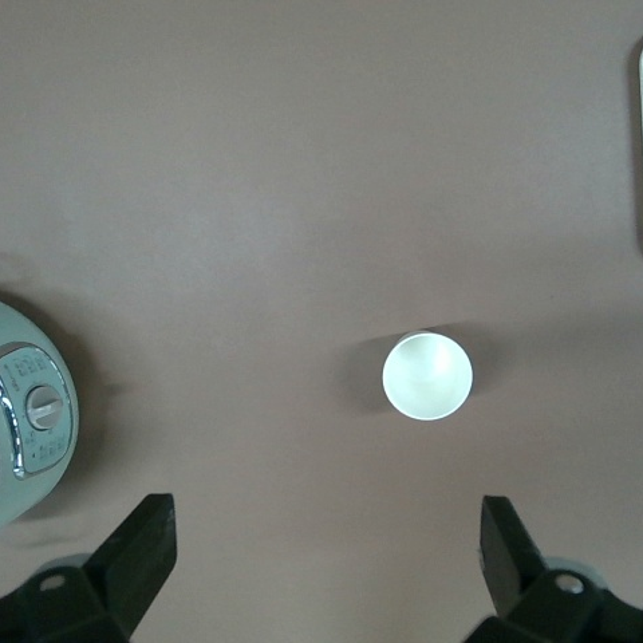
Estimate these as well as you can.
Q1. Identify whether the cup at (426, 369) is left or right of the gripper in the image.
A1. right

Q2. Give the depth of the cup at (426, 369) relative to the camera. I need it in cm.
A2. 52.3

